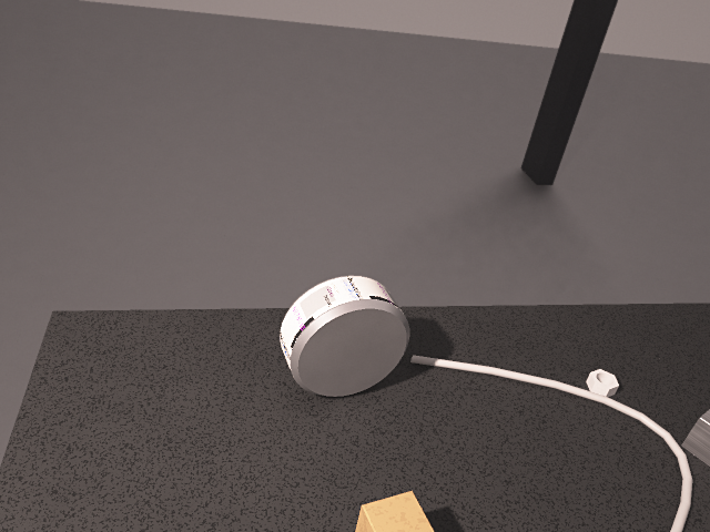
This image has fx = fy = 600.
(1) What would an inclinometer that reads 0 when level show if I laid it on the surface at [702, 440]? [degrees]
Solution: 90°
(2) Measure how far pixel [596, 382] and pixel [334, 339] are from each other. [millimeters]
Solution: 215 mm
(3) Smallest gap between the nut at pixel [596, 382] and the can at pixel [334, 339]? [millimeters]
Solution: 155 mm
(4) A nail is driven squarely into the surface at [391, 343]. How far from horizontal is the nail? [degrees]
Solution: 0°
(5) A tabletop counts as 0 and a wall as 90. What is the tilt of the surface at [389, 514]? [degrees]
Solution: 0°
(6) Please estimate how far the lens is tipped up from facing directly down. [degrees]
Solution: 57°
